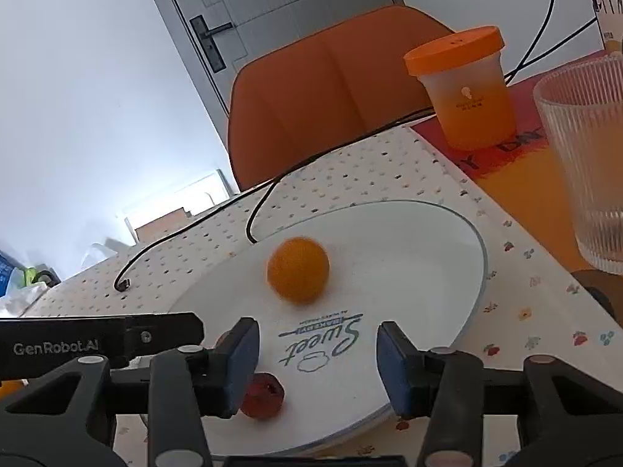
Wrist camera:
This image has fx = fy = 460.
Question: which is deeper the orange @ (297, 264) or the dark red fruit
Return JSON.
Answer: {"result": "orange"}

Question: Does a 0.64 in opening suffice to grasp the orange @ (297, 264) across its width? Return JSON.
Answer: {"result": false}

Question: Camera distance of the white plate (inches)? A rough figure will do. Return JSON.
Answer: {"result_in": 11}

